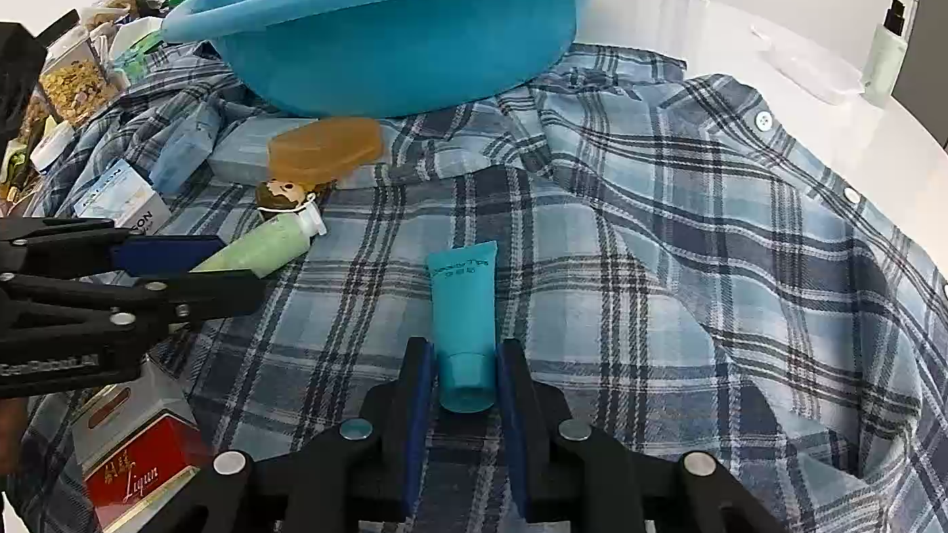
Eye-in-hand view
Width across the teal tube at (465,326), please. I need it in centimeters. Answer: 2.0 cm
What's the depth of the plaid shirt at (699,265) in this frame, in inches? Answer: 5.7 in
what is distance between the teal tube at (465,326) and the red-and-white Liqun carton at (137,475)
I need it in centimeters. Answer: 12.2 cm
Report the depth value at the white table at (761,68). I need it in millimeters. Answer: 256 mm
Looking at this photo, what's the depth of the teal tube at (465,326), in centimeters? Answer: 12.5 cm
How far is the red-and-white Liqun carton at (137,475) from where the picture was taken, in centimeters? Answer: 8.7 cm
